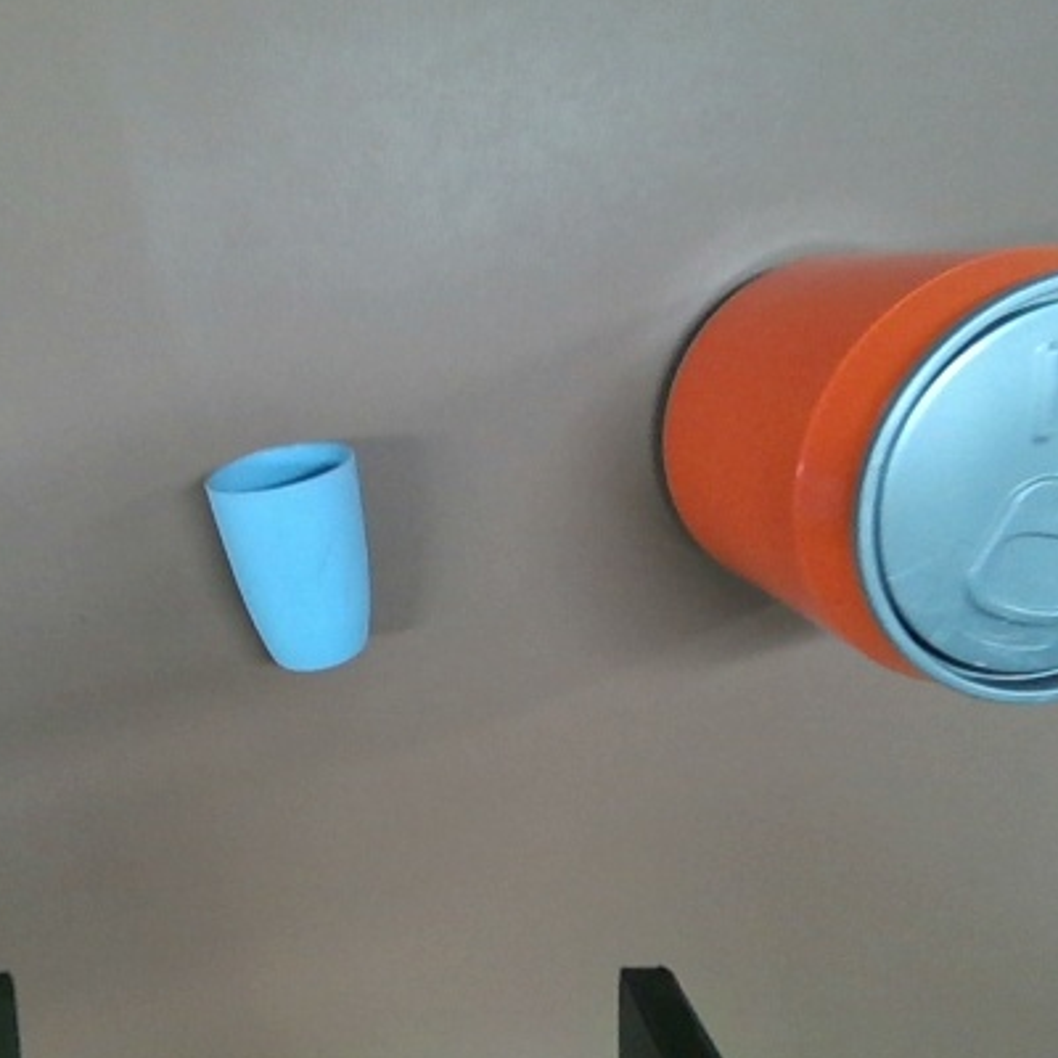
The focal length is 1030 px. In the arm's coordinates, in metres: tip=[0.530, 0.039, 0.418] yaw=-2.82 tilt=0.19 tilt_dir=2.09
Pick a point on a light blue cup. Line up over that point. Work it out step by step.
Light blue cup: pixel (289, 501)
Going straight down, the gripper lands at: (329, 515)
Offset right in the picture ≈ -0.019 m
Offset up in the picture ≈ 0.009 m
Picture right, in the arm's axes = (cos(yaw), sin(yaw)) = (cos(-2.82), sin(-2.82)) = (-0.949, -0.316)
Picture up, in the arm's axes = (-sin(yaw), cos(yaw)) = (0.316, -0.949)
Move = offset right · picture right + offset up · picture up = -0.019 · (-0.949, -0.316) + 0.009 · (0.316, -0.949) = (0.021, -0.003) m
New position = tip + move = (0.530, 0.039) + (0.021, -0.003) = (0.551, 0.036) m
Length of the move = √(0.021² + (-0.003)²) = 0.021 m
Lined up before moving (within 0.02 m)? 0.021 ≥ 0.02, so no
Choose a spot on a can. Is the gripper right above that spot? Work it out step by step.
Can: pixel (958, 456)
Going straight down, the gripper lands at: (329, 515)
Offset right in the picture ≈ 0.236 m
Offset up in the picture ≈ 0.046 m
Picture right, in the arm's axes = (cos(yaw), sin(yaw)) = (cos(-2.82), sin(-2.82)) = (-0.949, -0.316)
Picture up, in the arm's axes = (-sin(yaw), cos(yaw)) = (0.316, -0.949)
Move = offset right · picture right + offset up · picture up = 0.236 · (-0.949, -0.316) + 0.046 · (0.316, -0.949) = (-0.209, -0.118) m
New position = tip + move = (0.530, 0.039) + (-0.209, -0.118) = (0.321, -0.079) m
Length of the move = √((-0.209)² + (-0.118)²) = 0.240 m
Lined up (within 0.02 m)? 0.240 ≥ 0.02, so no
